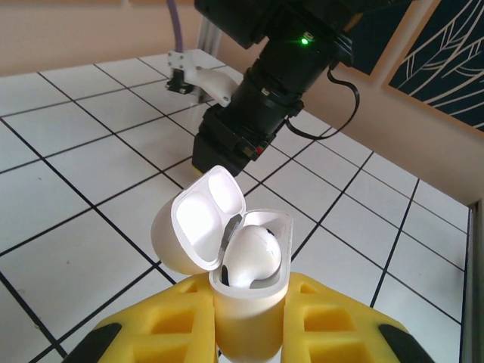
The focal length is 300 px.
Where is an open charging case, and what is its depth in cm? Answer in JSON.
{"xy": [246, 324], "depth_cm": 7.3}
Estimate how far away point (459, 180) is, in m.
0.60
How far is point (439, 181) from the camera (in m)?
0.63
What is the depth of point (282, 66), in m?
0.26
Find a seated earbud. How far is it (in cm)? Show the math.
Position in the image: (251, 258)
Endpoints: (223, 263), (279, 249)
Size in the image = sqrt((279 - 223)^2 + (263 - 249)^2) = 58 px
Real size ≈ 1.5 cm
Distance from the camera = focal length * real size / size in the image = 300 * 1.5 / 58 = 7.8 cm
